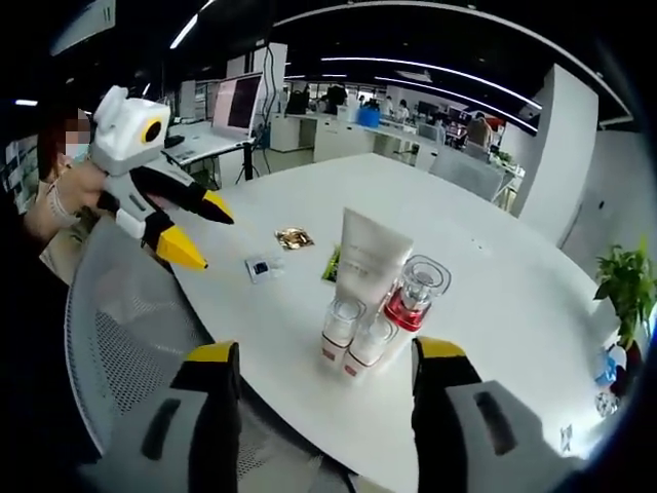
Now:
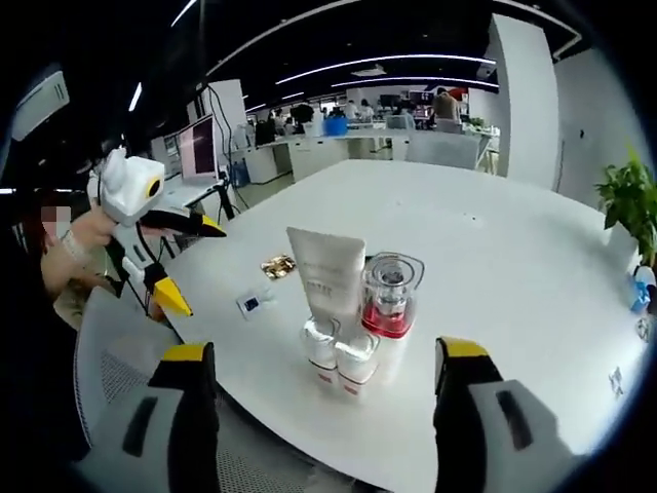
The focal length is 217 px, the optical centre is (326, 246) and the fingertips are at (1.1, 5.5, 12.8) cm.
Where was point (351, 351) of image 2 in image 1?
[370, 334]
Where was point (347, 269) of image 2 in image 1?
[389, 260]
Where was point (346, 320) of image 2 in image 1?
[370, 305]
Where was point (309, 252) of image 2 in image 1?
[359, 236]
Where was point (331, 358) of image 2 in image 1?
[346, 337]
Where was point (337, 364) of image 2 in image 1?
[350, 343]
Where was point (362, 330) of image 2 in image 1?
[383, 317]
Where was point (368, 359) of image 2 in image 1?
[383, 344]
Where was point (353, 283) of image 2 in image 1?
[389, 274]
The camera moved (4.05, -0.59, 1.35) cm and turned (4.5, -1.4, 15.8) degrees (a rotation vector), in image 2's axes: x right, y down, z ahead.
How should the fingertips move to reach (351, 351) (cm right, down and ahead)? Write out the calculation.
Same point in image 1: (370, 334)
Lens distortion: too large to triangulate
Depth ≈ 13.5 cm
Right of the camera ≈ 1.7 cm
Down from the camera ≈ 7.2 cm
Offset = (right, down, depth) - fingertips = (1.7, 7.2, 13.5) - (1.1, 5.5, 12.8) = (0.6, 1.7, 0.7) cm
Would closing now pinch that exact spot? maybe
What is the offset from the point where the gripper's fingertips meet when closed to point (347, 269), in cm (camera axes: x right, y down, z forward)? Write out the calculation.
Same point in image 1: (389, 260)
Lens distortion: small
Without the rotation = (389, 260) rotated by (-4.5, 1.4, -15.8) degrees = (399, 258)
Shift in x = 399 - 347 = 52 px
Pixels from centre = 399 - 326 = 73 px
Depth = (focal length × move right - pixels from centre × move ahead) / shift = (217 × 4.05 - 73 × 1.35) / 52 = (878.85 - 98.55) / 52 = 780.3 / 52 = 15.0 cm
Right of the camera = (x - centre x) × depth / focal length = (347 - 326) × 15.0 / 217 = 1.5 cm
Down from the camera = (y - centre y) × depth / focal length = (269 - 246) × 15.0 / 217 = 1.6 cm
Offset = (right, down, depth) - fingertips = (1.5, 1.6, 15.0) - (1.1, 5.5, 12.8) = (0.4, -3.9, 2.2) cm
Would closing now pinch that exact spot? no
